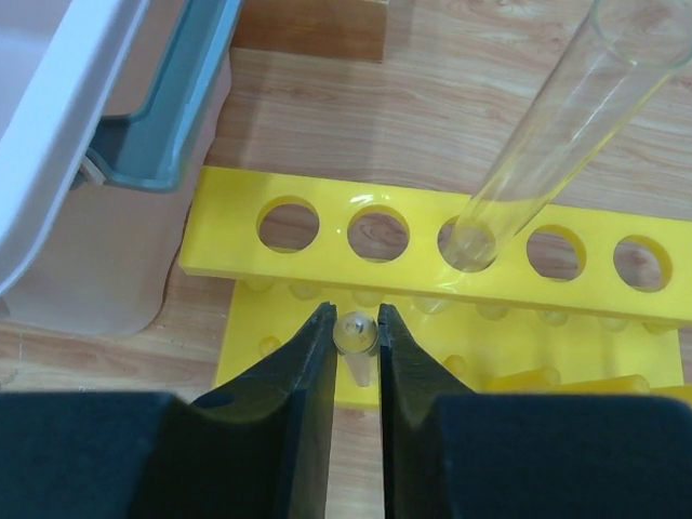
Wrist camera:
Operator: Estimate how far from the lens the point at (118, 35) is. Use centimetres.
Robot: Approx. 12.8 centimeters
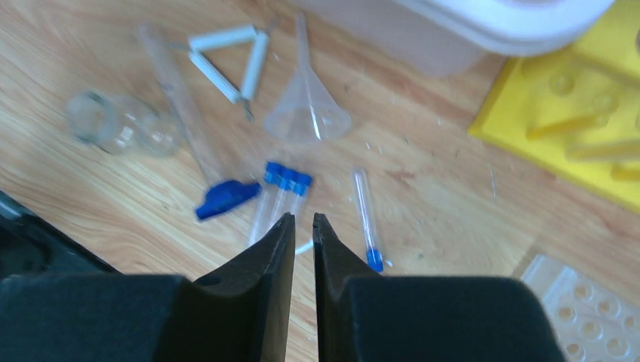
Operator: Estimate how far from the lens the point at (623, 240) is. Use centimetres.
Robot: Approx. 24.1 centimeters
